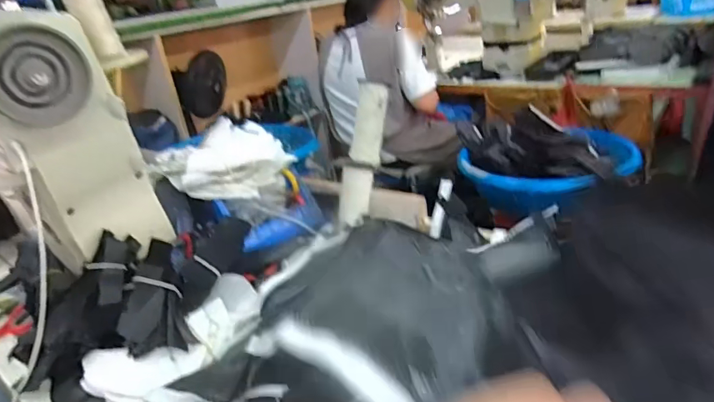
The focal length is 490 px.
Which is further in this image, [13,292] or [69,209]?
[13,292]

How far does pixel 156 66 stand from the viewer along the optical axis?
2082 mm

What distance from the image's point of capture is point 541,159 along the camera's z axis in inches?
62.67

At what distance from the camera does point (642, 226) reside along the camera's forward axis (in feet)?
0.715

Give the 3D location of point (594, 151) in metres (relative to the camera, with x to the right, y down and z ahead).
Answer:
(0.800, -0.167, 1.621)

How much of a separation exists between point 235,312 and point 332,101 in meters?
1.430

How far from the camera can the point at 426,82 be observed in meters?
1.867

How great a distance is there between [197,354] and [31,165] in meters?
0.324

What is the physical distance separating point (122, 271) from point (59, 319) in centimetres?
11.1

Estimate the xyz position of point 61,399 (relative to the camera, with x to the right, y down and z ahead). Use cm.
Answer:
(-35.5, 23.8, 59.2)

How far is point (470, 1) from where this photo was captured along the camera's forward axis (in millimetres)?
2082

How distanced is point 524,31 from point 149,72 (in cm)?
160.2

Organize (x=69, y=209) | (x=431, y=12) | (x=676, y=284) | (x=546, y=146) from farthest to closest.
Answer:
1. (x=431, y=12)
2. (x=546, y=146)
3. (x=69, y=209)
4. (x=676, y=284)

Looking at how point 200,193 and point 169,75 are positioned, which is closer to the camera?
point 200,193

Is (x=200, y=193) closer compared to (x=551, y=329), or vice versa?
(x=551, y=329)

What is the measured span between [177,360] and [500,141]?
146.7cm

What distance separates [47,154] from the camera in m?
0.647

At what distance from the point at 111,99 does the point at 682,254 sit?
0.696 meters

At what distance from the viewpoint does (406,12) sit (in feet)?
7.321

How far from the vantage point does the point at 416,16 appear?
2261 millimetres

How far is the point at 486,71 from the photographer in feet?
7.235

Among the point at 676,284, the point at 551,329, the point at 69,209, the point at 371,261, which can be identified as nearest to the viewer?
the point at 676,284

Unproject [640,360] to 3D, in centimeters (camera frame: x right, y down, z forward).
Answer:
(12.5, 7.0, 21.2)
